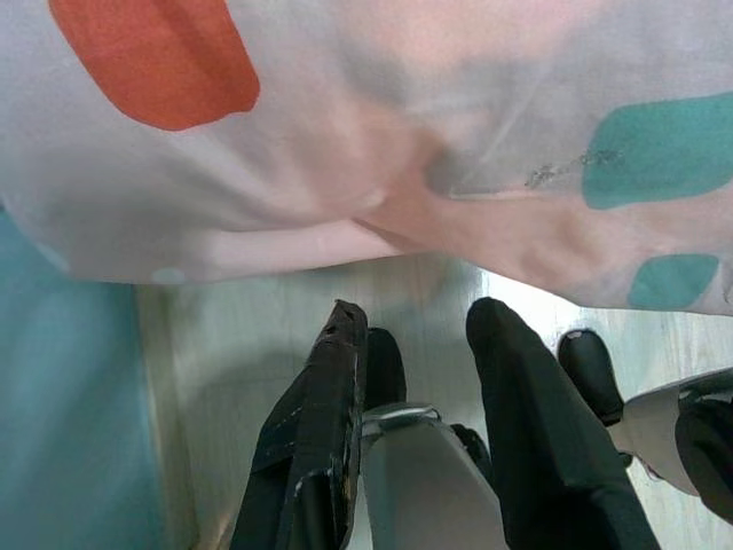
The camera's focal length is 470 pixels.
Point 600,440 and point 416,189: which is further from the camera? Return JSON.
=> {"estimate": "point 416,189"}
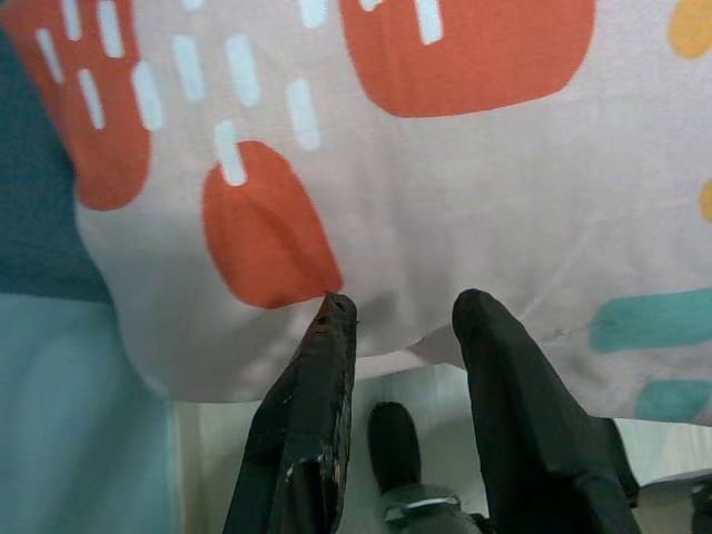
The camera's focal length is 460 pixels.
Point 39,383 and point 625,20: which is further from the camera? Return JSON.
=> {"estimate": "point 39,383"}
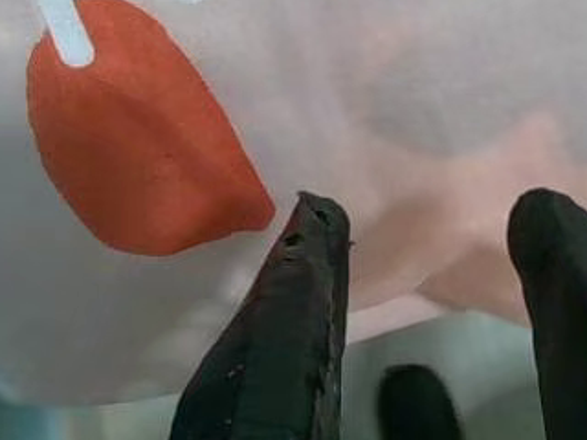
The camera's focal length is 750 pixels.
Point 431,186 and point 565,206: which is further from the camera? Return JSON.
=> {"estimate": "point 431,186"}
